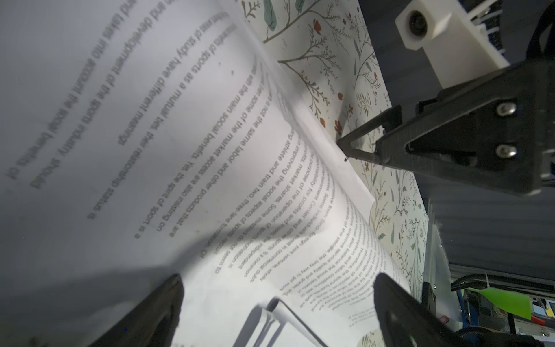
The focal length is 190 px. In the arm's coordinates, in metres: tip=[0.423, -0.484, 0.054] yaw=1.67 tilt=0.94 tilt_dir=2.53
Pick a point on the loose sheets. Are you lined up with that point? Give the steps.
Loose sheets: pixel (210, 150)
Spot straight below the gripper: (239, 271)
Error right in the picture ≈ -0.032 m
Error up in the picture ≈ 0.059 m
Picture right, in the arm's axes = (cos(yaw), sin(yaw)) = (cos(1.67), sin(1.67)) = (-0.099, 0.995)
Picture up, in the arm's axes = (-sin(yaw), cos(yaw)) = (-0.995, -0.099)
Move = error right × picture right + error up × picture up = -0.032 × (-0.099, 0.995) + 0.059 × (-0.995, -0.099) = (-0.056, -0.038) m
New position = tip + move = (0.423, -0.484) + (-0.056, -0.038) = (0.367, -0.522) m
Distance to move = √((-0.056)² + (-0.038)²) = 0.068 m
Lined up (within 0.02 m)? 0.068 ≥ 0.02, so no
